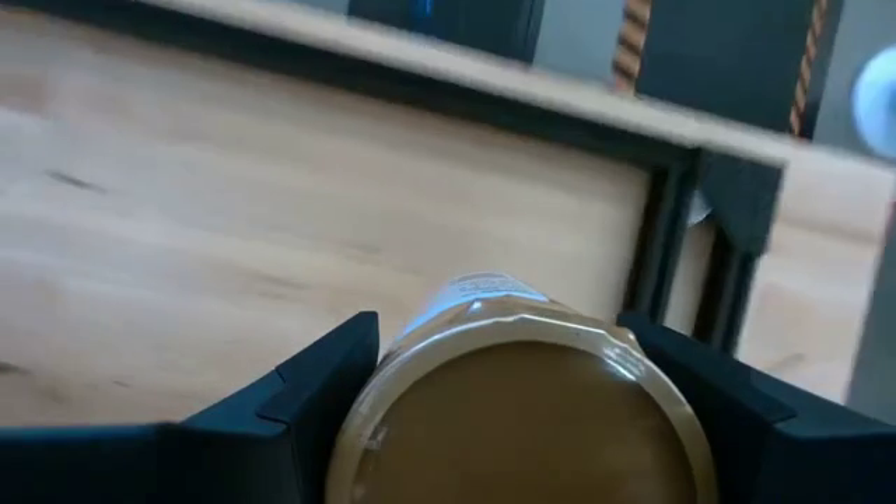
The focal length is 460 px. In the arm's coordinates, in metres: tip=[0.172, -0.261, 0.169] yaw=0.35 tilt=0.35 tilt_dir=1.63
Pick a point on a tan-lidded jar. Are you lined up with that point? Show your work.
Tan-lidded jar: pixel (525, 406)
Where the gripper would land: (500, 332)
Error right in the picture ≈ -0.005 m (measured parallel to the ground, though from here the point appears right of the landing spot)
Error up in the picture ≈ -0.004 m
Picture right, in the arm's axes = (cos(yaw), sin(yaw)) = (cos(0.35), sin(0.35)) = (0.939, 0.343)
Picture up, in the arm's axes = (-sin(yaw), cos(yaw)) = (-0.343, 0.939)
Move = error right × picture right + error up × picture up = -0.005 × (0.939, 0.343) + (-0.004) × (-0.343, 0.939) = (-0.003, -0.005) m
Goal = tip + move = (0.172, -0.261) + (-0.003, -0.005) = (0.169, -0.266) m
Distance to move = √((-0.003)² + (-0.005)²) = 0.006 m
Lined up (within 0.02 m)? 0.006 < 0.02, so yes
